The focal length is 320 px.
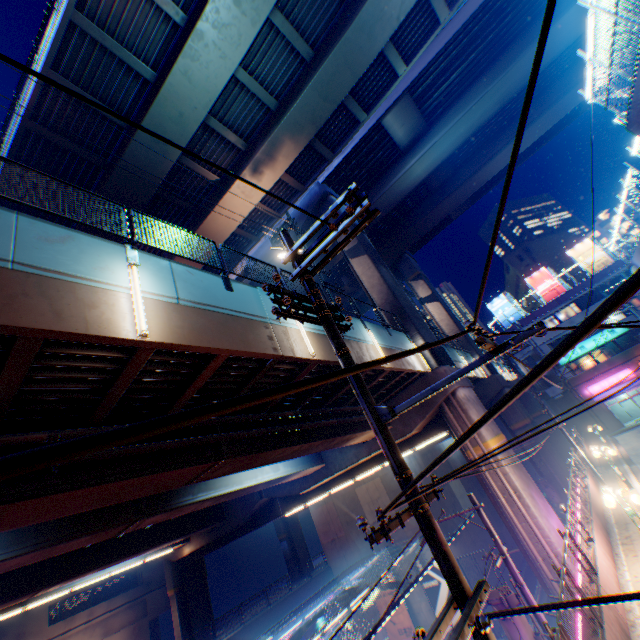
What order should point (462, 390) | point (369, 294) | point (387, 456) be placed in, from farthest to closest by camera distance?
1. point (369, 294)
2. point (462, 390)
3. point (387, 456)

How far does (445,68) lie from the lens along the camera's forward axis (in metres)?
21.6

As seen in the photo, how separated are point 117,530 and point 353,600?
1334cm

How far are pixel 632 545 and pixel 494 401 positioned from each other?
16311 mm

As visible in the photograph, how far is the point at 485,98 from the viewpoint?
74.7 ft

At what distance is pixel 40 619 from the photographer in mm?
29547

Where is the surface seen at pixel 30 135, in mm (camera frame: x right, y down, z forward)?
(-13761, -8770, 15211)

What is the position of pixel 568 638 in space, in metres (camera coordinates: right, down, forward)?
(4.38, 5.61, 5.64)

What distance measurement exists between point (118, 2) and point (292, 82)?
8014 millimetres

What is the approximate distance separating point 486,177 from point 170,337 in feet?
108

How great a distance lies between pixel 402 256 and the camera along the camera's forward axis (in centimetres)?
3559

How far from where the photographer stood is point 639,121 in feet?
38.4

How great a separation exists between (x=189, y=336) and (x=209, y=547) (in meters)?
29.8

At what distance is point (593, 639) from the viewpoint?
6926mm

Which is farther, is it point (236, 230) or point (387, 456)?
point (236, 230)

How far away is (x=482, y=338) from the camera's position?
3.24m

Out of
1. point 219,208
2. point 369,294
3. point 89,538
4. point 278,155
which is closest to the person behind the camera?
point 89,538

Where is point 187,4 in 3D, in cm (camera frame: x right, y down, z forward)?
(-562, -1339, 1358)

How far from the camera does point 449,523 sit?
2662cm

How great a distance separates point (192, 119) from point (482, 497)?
137 feet

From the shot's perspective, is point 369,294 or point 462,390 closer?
point 462,390

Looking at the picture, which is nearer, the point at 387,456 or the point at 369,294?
the point at 387,456

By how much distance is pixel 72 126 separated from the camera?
15.4 metres
